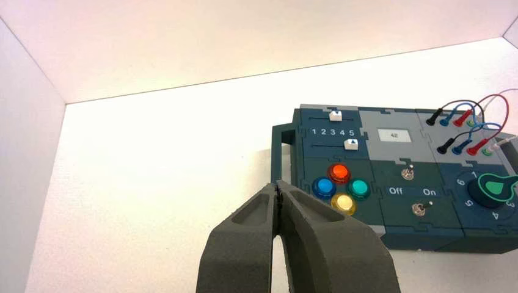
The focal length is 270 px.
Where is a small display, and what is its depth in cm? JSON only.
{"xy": [396, 135], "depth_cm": 42.0}
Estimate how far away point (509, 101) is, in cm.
59.3
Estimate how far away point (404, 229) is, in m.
0.334
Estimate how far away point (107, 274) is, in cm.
37.8
